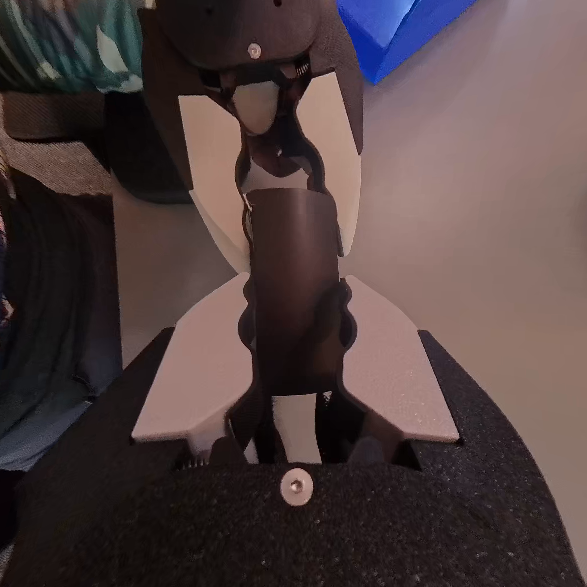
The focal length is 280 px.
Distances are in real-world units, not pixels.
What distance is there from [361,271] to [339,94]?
15.7 cm

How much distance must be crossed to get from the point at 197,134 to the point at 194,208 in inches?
5.64

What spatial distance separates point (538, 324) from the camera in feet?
0.886

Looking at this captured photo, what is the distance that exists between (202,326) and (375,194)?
0.801ft

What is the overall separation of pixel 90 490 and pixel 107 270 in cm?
27.5

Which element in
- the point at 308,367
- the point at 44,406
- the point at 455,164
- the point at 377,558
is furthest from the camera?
the point at 455,164

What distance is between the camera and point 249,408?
7.2 cm

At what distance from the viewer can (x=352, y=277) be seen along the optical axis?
12.2 cm

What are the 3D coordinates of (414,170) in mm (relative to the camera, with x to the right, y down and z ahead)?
(126, -127, 285)

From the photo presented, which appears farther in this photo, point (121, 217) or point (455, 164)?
point (455, 164)

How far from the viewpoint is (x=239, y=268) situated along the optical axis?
0.156m

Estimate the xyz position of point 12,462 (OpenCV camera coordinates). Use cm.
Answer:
(-26.9, 16.2, 27.6)

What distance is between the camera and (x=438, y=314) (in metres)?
0.267

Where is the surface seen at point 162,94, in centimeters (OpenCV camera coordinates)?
(-5.8, -9.0, 12.8)

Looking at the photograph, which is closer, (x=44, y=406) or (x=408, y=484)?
(x=408, y=484)

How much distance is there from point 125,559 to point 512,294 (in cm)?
34.1

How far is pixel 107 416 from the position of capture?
67mm

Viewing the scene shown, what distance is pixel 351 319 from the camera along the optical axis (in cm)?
9.8

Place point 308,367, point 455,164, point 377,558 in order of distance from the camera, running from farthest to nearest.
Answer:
point 455,164 → point 308,367 → point 377,558

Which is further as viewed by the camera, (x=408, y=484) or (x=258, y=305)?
(x=258, y=305)

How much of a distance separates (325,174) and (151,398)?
130mm

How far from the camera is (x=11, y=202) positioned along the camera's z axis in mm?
222

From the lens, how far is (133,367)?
0.080m
